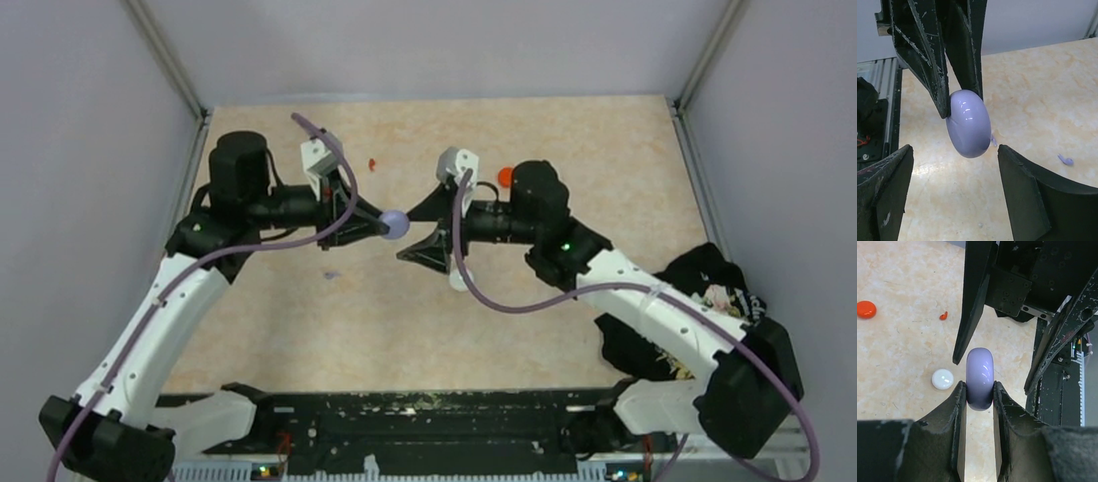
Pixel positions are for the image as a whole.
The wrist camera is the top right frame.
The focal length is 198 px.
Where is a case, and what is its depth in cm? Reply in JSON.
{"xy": [968, 124], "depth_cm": 12.2}
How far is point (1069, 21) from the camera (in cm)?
69.3
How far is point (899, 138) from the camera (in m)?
0.504
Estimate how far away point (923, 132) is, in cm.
50.7
